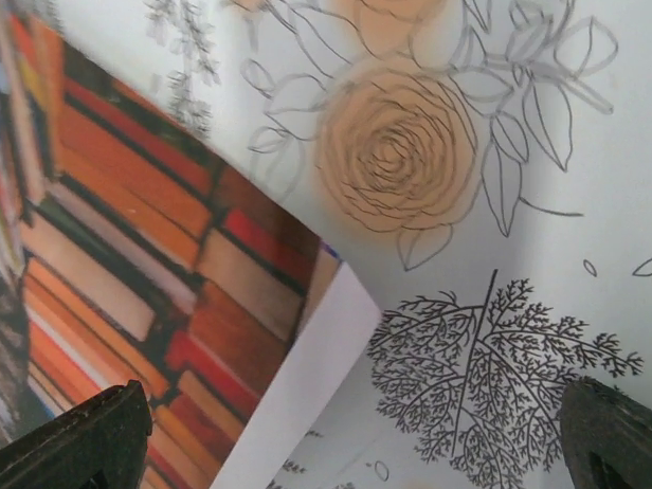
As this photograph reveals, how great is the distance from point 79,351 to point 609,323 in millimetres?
196

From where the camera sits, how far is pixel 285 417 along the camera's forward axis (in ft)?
0.481

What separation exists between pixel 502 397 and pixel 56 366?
0.645 ft

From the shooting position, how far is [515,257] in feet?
0.313

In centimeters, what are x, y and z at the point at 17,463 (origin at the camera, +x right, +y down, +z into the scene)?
(-4.2, 3.0, 6.4)

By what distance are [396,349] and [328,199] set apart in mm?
42

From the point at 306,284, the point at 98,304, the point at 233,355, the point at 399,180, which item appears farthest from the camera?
the point at 98,304

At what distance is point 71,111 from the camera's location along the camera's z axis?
0.504 ft

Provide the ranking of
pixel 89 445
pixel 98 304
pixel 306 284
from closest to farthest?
pixel 89 445 < pixel 306 284 < pixel 98 304

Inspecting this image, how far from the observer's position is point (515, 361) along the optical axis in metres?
0.102

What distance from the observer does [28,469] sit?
0.064 m

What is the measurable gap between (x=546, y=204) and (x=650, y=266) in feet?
0.071

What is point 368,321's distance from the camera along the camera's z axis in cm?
12.0

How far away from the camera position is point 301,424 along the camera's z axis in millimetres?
144

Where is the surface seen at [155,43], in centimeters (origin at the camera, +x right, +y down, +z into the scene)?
(-4.8, -5.7, 13.1)

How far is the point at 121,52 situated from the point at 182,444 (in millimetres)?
141

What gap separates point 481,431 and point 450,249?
0.047 meters

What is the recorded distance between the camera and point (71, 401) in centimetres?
21.5

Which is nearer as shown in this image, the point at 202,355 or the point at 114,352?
the point at 202,355

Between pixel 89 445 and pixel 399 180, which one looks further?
pixel 399 180

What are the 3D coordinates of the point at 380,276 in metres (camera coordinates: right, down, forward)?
(0.014, 0.008, 0.114)

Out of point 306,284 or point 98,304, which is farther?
point 98,304

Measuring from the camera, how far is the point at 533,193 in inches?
3.54
